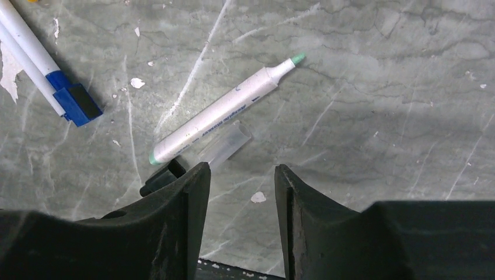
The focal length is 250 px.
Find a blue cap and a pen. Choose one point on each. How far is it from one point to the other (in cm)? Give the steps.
Blue cap: at (71, 95), depth ≈ 14.6 cm
Pen: at (260, 84), depth ≈ 13.8 cm
Difference across the image ≈ 11.0 cm
Depth difference = 14.6 - 13.8 = 0.8 cm
Total distance = sqrt(difference across the image^2 + depth difference^2) = sqrt(11.0^2 + 0.8^2) = 11.0 cm
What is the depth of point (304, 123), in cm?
14.9
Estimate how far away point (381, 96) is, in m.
0.138
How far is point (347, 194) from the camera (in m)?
0.165
